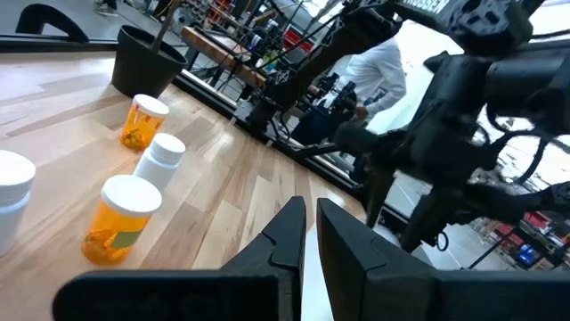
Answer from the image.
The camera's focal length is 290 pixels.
From this vantage point, how far off is point (368, 271) in centimeters? Roughly is fine. Spell it out.

six centimetres

Of point (337, 248) and point (96, 197), which lies nearer to the camera?

point (337, 248)

What's the distance from my viewpoint to point (431, 175) in centimeters? Roughly is fine. Spell it out.

twenty-seven centimetres

